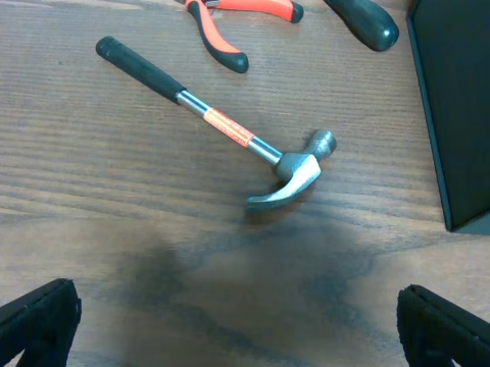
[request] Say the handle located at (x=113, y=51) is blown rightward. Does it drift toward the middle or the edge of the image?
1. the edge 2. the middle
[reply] 2
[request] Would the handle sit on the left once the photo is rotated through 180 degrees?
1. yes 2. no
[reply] 2
